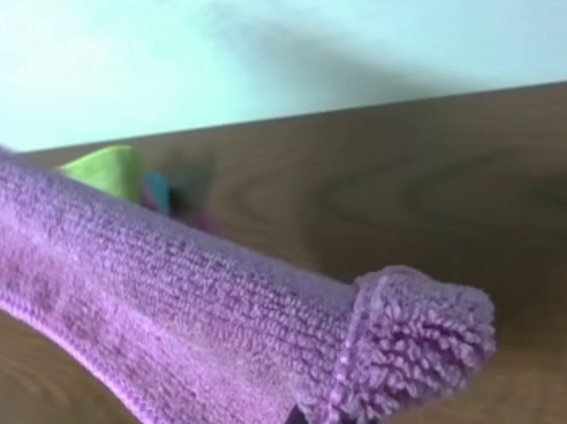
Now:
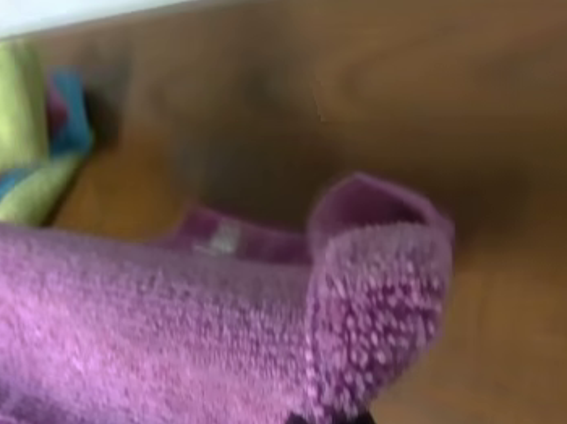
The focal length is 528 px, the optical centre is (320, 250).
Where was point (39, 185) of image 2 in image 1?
hidden
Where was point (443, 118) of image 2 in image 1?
[493, 229]
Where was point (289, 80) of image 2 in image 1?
[354, 189]
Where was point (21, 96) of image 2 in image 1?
[122, 191]
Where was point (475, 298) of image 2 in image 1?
[524, 391]
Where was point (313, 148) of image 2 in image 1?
[375, 249]
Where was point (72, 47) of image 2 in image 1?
[161, 152]
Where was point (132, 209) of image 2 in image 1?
hidden
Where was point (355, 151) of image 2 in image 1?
[413, 253]
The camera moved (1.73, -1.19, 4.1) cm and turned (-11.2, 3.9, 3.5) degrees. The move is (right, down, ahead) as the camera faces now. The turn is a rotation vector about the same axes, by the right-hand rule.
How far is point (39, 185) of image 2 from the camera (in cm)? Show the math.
Match in image 1: hidden, so can't triangulate
Estimated depth ≈ 48.3 cm
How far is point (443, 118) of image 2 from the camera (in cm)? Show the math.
Match in image 1: (493, 229)
Lens distortion: small
Corrected for the turn = (493, 229) rotated by (11.2, -3.9, -3.5) degrees = (454, 115)
Disparity in x = 454 - 443 = 11 px
Pixels from centre = 454 - 320 = 134 px
Depth = (focal length × move right - pixels from centre × move ahead) / disparity = (528 × 1.73 - 134 × 4.1) / 11 = (913.44 - 549.4) / 11 = 364.04 / 11 = 33.1 cm
